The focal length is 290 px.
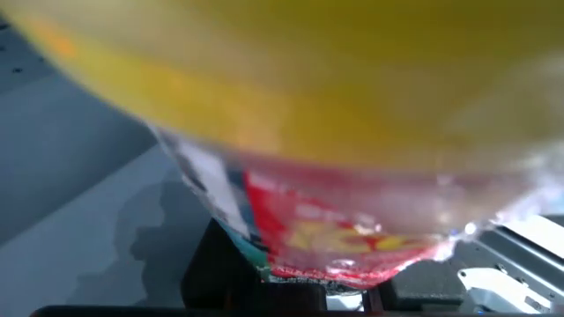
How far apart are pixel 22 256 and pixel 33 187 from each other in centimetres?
4.9

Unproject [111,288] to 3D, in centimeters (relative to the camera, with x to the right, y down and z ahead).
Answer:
(-10.5, 7.9, 17.5)

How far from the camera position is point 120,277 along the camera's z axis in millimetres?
180

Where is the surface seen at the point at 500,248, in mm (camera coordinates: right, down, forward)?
(317, 129, 416)

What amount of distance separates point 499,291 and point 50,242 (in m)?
0.494

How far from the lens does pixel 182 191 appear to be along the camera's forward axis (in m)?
0.221

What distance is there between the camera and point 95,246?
0.187 m

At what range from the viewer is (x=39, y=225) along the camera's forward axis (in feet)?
0.615

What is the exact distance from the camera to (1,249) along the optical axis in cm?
17.6

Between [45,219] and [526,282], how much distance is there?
1.777 feet

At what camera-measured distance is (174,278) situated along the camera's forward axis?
186mm

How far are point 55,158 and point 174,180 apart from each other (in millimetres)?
90

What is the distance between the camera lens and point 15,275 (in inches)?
6.68

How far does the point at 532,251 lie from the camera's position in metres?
0.407

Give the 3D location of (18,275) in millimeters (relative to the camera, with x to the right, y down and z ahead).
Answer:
(-157, 69, 170)

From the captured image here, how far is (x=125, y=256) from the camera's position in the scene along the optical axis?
0.613 ft
